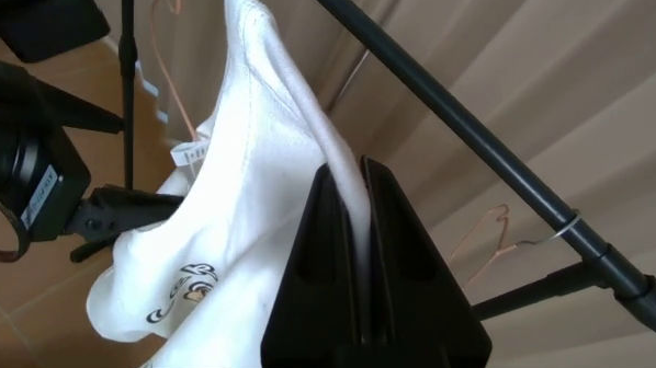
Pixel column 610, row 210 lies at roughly 24 inches from the camera.
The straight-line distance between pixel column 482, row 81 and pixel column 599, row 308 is 21 inches.
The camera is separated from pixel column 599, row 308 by 28 inches.
